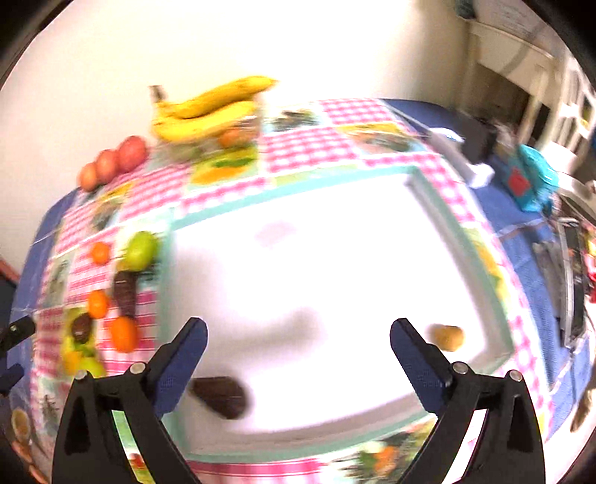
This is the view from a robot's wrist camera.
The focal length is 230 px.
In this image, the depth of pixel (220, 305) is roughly 196 mm.
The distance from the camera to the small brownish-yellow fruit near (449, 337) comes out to 143 mm.
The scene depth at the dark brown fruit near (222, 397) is 131 mm.
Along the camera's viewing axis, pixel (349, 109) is 365 mm out.
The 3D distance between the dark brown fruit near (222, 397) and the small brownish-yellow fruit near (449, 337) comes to 176 mm.
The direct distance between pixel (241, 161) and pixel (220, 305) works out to 206 mm.
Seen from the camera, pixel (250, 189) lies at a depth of 262 mm.
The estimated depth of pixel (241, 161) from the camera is 298 mm.
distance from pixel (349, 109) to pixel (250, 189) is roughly 274 mm
